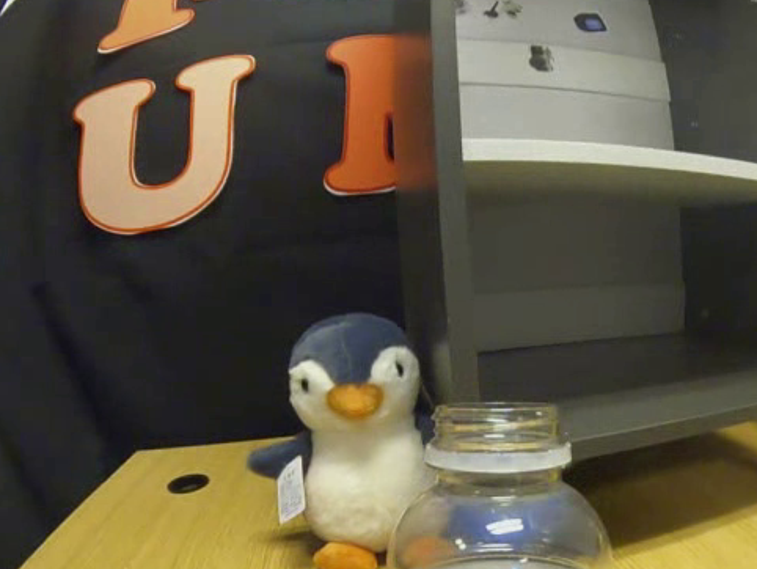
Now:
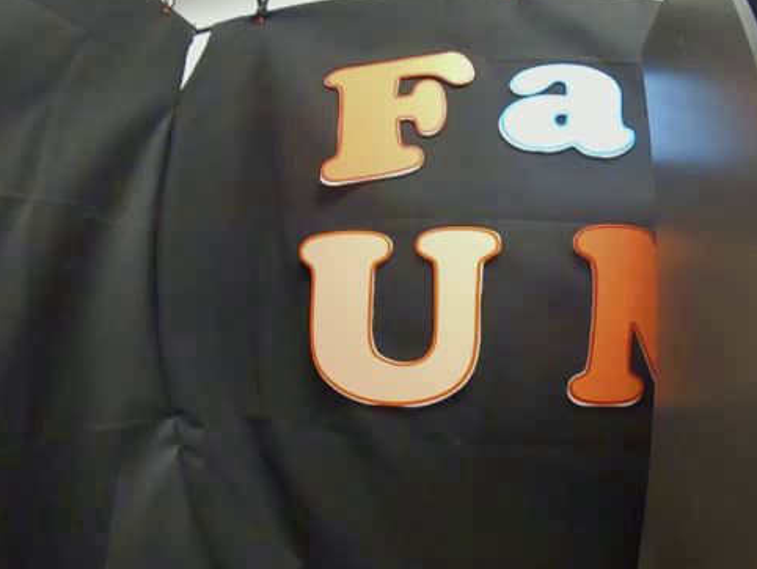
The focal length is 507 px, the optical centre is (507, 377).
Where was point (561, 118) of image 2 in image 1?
out of view
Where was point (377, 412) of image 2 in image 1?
[141, 242]
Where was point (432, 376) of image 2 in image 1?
[189, 190]
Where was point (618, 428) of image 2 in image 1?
[378, 216]
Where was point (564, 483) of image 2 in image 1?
[323, 286]
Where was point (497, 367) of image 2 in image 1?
[251, 169]
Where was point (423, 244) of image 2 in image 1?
[182, 78]
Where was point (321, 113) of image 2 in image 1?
[110, 5]
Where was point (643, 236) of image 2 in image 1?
[391, 40]
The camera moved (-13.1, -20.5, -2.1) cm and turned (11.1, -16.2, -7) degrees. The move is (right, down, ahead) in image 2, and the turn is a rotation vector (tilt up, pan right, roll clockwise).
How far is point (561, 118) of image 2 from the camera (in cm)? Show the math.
Match in image 1: out of view, so can't triangulate
Estimated depth ≈ 75.4 cm
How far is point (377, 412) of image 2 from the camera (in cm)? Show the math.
Match in image 1: (141, 242)
Lens distortion: too large to triangulate
Estimated depth ≈ 73.7 cm
